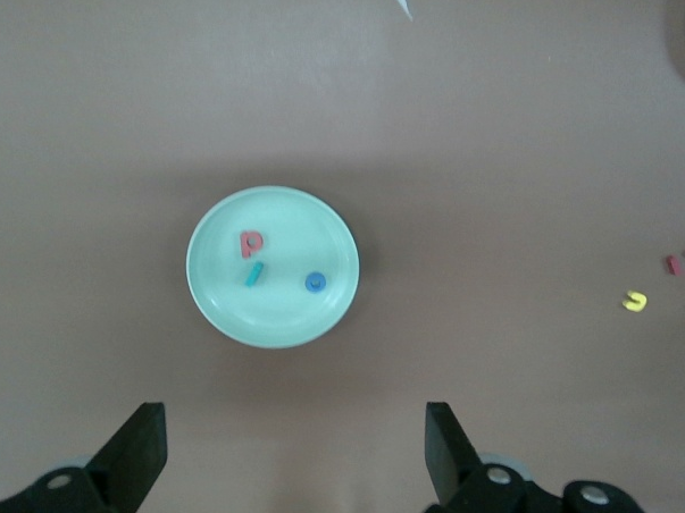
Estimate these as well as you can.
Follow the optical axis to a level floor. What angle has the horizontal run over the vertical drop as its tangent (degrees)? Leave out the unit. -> 20
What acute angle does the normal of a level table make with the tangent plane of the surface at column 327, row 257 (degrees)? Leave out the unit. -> 83
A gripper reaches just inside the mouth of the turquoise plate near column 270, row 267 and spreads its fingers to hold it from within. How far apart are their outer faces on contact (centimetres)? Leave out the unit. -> 18.7
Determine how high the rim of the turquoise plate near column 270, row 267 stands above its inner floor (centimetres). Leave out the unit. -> 2.2
